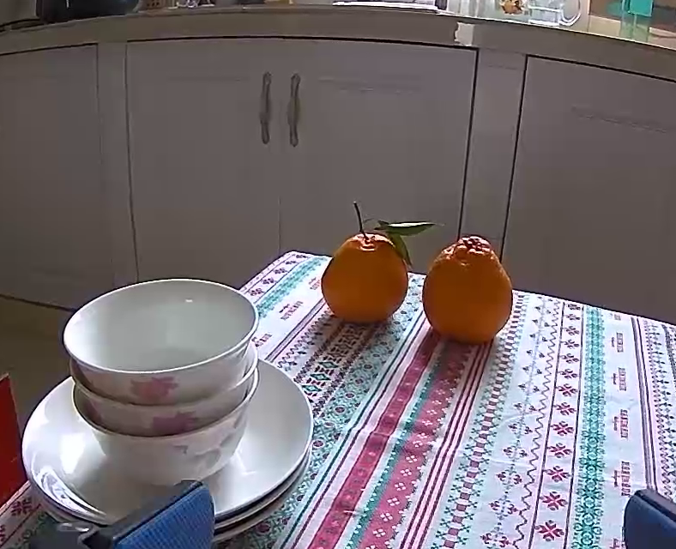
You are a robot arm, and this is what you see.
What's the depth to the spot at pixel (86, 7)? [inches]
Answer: roughly 51.3 in
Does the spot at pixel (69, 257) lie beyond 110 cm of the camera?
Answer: yes
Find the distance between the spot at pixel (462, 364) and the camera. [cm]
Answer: roughly 53.1 cm
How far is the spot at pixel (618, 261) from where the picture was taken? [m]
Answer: roughly 1.137 m
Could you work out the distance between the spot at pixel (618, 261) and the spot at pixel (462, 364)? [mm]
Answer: roughly 748 mm
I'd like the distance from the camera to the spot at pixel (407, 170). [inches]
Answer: roughly 47.5 in
